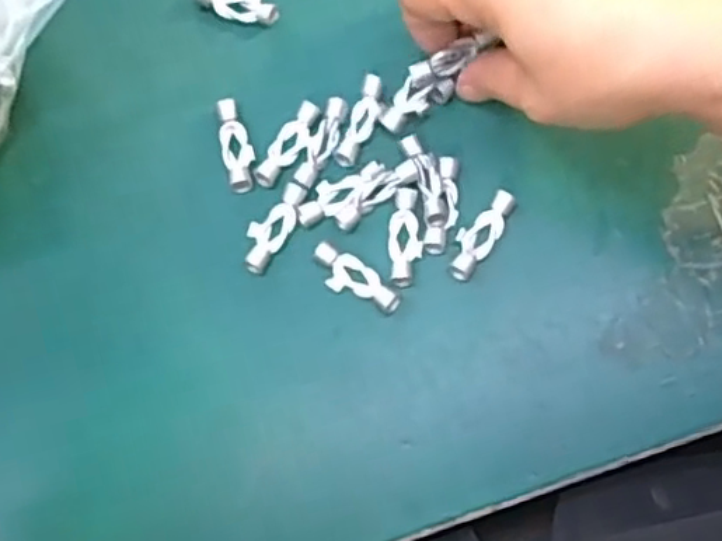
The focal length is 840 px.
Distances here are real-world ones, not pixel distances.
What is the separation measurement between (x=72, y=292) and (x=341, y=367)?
10.9 cm

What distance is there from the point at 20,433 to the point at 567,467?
0.203m

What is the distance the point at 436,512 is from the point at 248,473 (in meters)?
0.070

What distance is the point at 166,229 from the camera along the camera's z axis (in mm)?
335

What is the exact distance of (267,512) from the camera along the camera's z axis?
30.8cm

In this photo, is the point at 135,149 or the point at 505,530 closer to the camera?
the point at 505,530

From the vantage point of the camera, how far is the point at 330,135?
1.102 ft

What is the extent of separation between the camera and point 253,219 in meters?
0.331

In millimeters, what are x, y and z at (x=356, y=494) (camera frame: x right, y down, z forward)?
(-1, 81, 308)

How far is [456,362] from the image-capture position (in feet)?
1.029

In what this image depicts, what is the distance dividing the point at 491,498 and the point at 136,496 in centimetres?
13.0

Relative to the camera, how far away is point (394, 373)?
315 mm

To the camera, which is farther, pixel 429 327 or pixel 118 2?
pixel 118 2

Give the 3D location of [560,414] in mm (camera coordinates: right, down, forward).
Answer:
(73, 53, 308)

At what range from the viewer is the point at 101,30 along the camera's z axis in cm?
35.5

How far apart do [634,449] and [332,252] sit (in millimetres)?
133

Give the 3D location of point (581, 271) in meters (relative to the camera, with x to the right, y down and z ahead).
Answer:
(0.084, 0.000, 0.318)

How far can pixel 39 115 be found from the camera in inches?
13.85

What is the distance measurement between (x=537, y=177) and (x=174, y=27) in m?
0.163

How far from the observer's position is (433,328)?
317mm

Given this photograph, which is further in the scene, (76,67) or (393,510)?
(76,67)
